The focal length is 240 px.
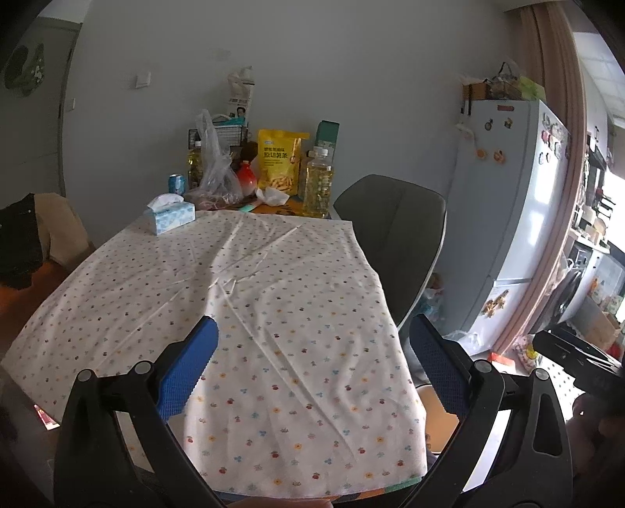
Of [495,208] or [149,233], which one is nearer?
[149,233]

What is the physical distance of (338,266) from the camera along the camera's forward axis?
0.53m

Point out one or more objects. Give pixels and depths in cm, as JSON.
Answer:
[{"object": "yellow snack bag", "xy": [279, 164], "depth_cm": 92.5}, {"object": "tissue box", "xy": [169, 214], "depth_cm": 56.5}, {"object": "crumpled white tissue", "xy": [274, 195], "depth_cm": 91.8}, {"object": "table", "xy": [242, 297], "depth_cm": 39.3}, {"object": "can", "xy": [177, 184], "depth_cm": 73.0}]

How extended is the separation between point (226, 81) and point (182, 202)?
2.422 ft

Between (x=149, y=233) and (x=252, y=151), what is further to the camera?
(x=252, y=151)

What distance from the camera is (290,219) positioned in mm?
746

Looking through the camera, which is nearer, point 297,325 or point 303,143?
point 297,325

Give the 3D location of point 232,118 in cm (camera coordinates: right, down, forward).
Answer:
(-36.1, -59.3, 92.8)

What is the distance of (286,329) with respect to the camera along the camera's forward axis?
342 millimetres

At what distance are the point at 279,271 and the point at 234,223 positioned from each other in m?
0.28

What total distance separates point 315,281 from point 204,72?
116.3 cm

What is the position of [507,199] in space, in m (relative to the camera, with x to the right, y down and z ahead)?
(0.867, -0.226, 0.790)

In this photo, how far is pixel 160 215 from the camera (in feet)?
1.78

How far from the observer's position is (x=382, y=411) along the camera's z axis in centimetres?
23.0

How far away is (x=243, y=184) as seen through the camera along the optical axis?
86.9cm

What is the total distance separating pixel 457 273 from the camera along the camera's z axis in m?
1.15

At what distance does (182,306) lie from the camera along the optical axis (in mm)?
344

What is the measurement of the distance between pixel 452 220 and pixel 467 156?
377 millimetres
